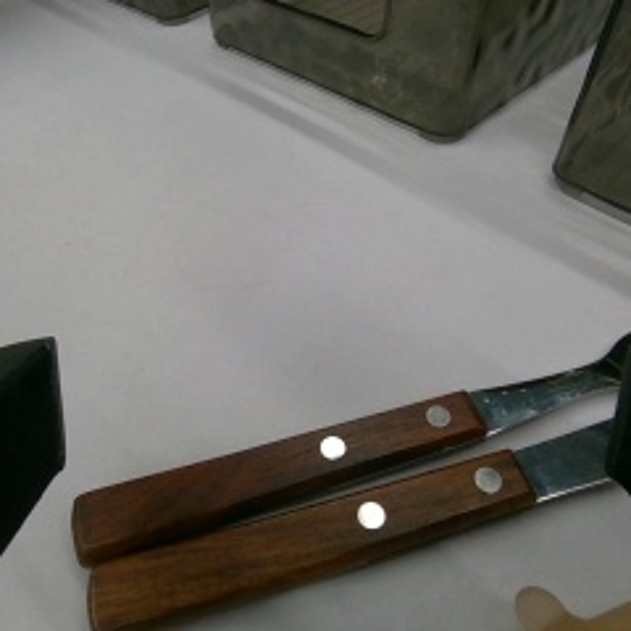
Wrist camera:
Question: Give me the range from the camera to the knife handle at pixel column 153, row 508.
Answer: 4.9 inches.

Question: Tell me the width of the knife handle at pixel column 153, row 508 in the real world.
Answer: 0.5 inches.

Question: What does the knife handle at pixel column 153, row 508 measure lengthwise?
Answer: 3.7 inches.

